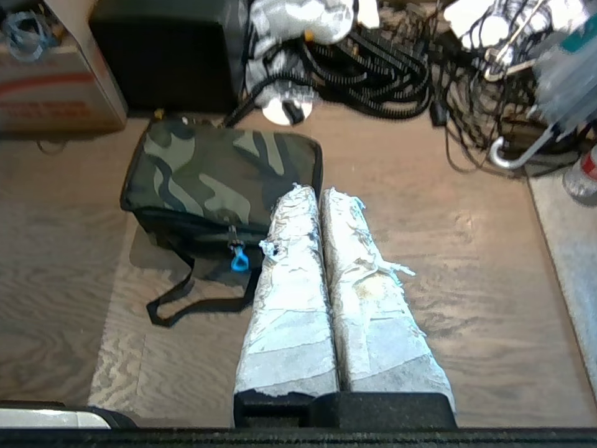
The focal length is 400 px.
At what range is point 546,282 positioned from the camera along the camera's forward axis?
2.480ft

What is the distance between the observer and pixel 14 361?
680mm

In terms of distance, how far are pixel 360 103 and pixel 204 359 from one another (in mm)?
646

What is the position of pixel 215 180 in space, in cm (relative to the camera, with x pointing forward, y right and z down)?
(64.5, -13.6, -6.9)

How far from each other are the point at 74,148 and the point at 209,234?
19.11 inches

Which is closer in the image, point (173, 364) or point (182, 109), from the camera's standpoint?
point (173, 364)

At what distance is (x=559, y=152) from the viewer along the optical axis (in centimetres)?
87.3

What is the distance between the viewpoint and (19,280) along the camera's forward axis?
29.44 inches

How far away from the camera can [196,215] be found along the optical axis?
62.2 centimetres

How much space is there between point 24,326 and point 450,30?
114.2 cm

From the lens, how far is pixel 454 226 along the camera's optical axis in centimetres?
80.8

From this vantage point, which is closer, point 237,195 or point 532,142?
point 237,195

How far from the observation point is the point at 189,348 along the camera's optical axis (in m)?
0.69

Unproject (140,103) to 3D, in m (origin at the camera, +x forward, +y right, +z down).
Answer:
(0.910, -0.366, -0.278)

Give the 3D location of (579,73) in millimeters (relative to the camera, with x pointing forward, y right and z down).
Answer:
(686, 472, -254)

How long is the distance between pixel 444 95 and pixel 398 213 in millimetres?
337

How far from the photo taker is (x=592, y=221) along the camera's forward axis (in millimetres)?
814

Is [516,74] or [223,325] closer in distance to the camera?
[223,325]

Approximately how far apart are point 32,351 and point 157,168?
40.3 cm

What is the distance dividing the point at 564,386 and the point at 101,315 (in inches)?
32.19

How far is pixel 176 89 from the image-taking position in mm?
862
